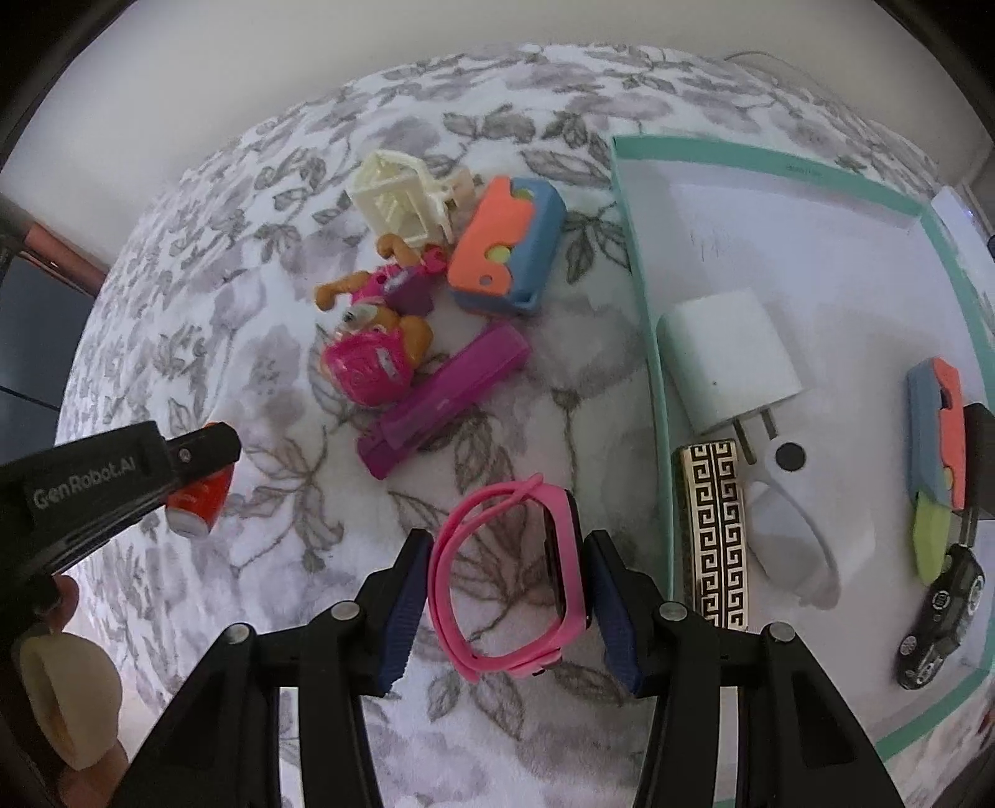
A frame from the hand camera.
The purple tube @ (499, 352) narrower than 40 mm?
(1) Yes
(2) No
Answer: (1)
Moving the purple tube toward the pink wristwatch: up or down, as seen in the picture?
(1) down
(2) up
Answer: (1)
